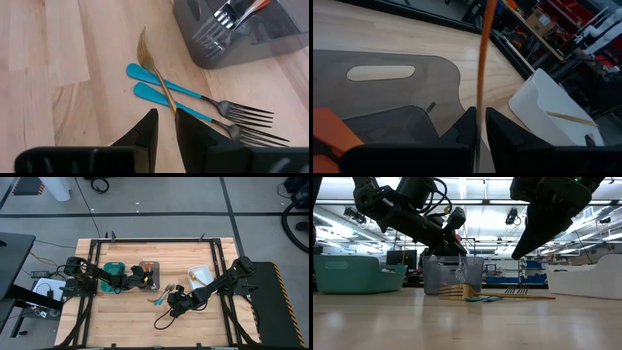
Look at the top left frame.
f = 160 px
[request] Find: distance between gripper tips and the gold fork at (x=153, y=69).
A. 5.6 cm
B. 33.5 cm
C. 18.4 cm
D. 10.1 cm
[reply] D.
